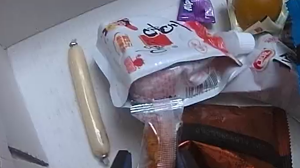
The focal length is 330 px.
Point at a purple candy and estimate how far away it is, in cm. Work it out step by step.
Location: (196, 2)
Opposite edges: (180, 3), (211, 3)
Size in the image = 211 - 180 = 31 px
Physical size: about 2.5 cm
Distance = focal length * physical size / size in the image = 330 * 2.5 / 31 = 26.6 cm
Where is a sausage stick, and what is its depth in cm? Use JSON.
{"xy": [87, 99], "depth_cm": 22.6}
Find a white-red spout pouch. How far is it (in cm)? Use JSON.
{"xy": [158, 55], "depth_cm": 18.6}
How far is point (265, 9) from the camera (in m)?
0.24
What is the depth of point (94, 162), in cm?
21.7
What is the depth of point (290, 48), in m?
0.21
